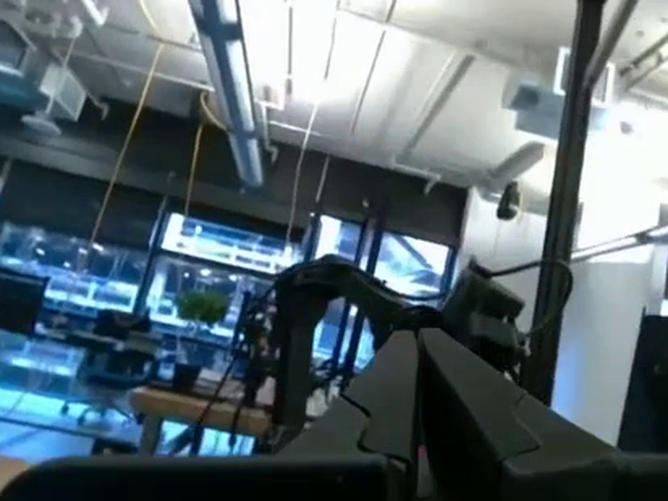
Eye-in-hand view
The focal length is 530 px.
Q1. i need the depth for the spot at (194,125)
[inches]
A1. 195.2

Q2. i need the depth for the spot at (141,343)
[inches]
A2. 176.5

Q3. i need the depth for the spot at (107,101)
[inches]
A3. 194.0

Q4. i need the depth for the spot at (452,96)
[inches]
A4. 140.8

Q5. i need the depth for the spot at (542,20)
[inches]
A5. 108.5

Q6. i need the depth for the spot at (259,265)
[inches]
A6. 187.4

